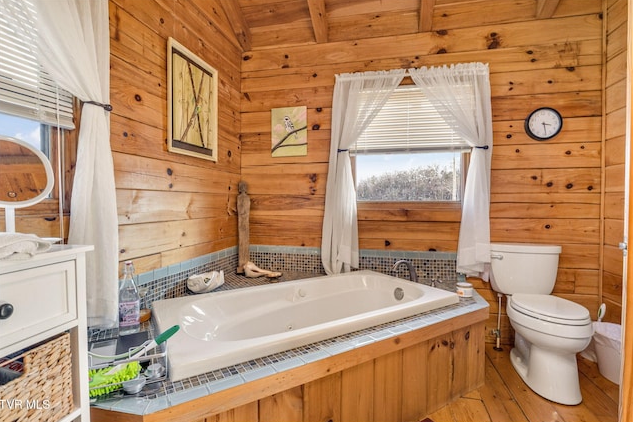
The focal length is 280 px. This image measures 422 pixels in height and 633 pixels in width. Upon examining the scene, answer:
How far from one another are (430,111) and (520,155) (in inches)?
29.3

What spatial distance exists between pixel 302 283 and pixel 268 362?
3.10 ft

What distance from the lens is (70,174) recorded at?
1.16m

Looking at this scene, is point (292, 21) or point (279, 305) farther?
point (292, 21)

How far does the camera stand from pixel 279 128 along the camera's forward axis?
2425mm

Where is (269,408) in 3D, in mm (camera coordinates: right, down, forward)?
(-171, 717, 1015)

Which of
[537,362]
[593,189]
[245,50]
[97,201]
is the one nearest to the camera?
[97,201]

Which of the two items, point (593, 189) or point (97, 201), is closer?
point (97, 201)

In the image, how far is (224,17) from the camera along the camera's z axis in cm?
217

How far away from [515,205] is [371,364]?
5.62 feet

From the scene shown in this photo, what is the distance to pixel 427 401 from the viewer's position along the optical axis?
55.9 inches

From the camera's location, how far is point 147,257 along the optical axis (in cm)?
153

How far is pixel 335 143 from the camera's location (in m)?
2.27

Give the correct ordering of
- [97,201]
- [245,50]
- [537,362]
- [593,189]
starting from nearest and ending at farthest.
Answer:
[97,201] < [537,362] < [593,189] < [245,50]

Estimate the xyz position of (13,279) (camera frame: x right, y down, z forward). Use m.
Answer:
(-0.67, 0.15, 0.62)

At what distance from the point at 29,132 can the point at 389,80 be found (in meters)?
2.16

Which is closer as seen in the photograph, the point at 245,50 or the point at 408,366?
the point at 408,366

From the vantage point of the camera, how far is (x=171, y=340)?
3.60ft

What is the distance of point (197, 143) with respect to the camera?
1.90 metres

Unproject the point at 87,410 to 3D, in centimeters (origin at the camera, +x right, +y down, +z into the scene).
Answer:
(-64, 55, 78)

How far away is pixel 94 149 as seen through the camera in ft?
3.78

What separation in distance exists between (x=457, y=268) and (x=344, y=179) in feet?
3.65

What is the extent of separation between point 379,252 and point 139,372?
1.78 metres
